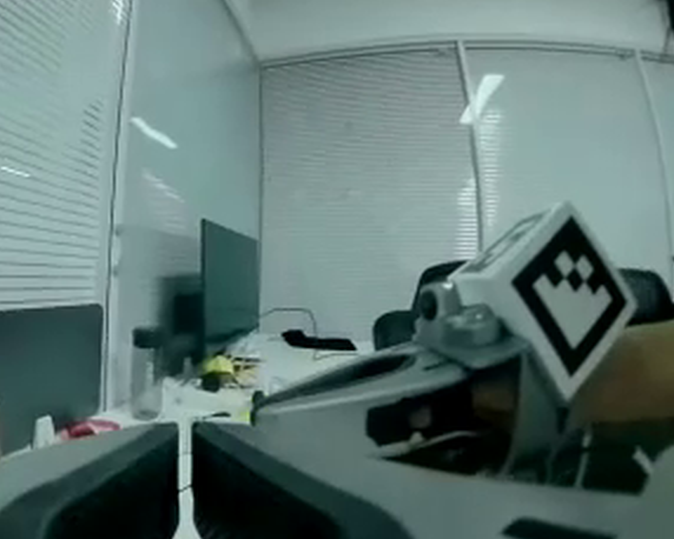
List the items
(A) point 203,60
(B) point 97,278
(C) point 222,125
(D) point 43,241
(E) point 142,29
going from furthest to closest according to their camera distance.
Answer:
(C) point 222,125 → (A) point 203,60 → (E) point 142,29 → (B) point 97,278 → (D) point 43,241

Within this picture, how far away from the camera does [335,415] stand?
0.575ft

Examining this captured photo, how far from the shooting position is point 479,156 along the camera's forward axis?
195.2cm

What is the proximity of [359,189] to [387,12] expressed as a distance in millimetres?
1115

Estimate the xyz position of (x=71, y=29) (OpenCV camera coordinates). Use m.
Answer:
(-0.495, -0.511, 0.490)

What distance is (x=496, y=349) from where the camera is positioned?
189mm

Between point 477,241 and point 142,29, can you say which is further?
point 477,241

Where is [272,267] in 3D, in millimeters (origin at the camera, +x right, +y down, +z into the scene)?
(-351, -11, 1989)

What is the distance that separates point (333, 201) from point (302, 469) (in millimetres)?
1955

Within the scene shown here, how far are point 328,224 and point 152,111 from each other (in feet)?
4.16

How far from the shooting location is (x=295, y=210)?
199.6 centimetres

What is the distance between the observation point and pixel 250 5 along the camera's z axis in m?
1.92

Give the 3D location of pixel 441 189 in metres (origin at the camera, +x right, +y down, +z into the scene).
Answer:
(0.561, -0.406, 1.965)

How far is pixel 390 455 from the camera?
0.18 meters

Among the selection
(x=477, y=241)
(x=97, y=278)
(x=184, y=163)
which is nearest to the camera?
(x=97, y=278)

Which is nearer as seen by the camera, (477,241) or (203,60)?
(203,60)

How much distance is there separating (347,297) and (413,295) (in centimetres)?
33.8

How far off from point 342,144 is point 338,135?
6.2cm

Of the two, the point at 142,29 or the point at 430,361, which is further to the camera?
the point at 142,29

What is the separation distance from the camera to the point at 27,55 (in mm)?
388

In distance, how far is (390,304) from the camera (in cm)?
196.9

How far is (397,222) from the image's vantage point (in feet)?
6.48

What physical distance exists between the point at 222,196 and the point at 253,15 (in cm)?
145.9
